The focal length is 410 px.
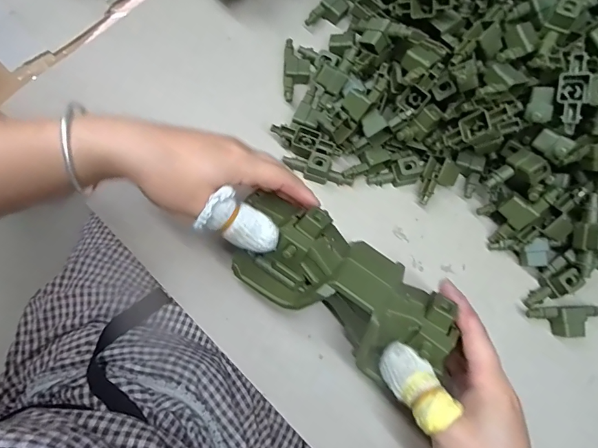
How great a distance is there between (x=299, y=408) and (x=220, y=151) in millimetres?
214

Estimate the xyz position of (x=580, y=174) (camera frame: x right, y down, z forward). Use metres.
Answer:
(0.240, -0.042, 0.353)

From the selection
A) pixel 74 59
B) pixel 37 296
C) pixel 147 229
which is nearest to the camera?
pixel 147 229

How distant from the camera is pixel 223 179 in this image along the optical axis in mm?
265

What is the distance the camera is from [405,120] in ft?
1.164

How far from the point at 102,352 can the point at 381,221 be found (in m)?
0.350

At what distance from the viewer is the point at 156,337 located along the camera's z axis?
1.627ft

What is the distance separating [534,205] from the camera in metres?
0.343

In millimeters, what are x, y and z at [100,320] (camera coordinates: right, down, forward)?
(-251, 122, 504)

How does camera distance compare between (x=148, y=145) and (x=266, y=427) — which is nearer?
(x=148, y=145)

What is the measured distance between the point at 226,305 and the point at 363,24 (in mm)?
282

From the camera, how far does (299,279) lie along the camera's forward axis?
30.2 centimetres

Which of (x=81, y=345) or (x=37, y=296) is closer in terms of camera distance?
(x=81, y=345)

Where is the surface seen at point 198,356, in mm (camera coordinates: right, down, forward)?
(-120, 158, 482)

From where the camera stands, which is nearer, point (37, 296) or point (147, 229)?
point (147, 229)

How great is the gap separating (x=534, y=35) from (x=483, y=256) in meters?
0.187

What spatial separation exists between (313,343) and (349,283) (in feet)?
0.273

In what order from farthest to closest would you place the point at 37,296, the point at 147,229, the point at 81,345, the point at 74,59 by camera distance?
the point at 37,296 → the point at 81,345 → the point at 74,59 → the point at 147,229

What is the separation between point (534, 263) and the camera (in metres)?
0.354

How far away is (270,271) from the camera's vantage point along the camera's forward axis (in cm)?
30.5

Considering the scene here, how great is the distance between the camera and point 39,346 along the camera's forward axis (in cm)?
49.6

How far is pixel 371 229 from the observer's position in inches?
14.62

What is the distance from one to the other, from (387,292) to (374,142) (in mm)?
146
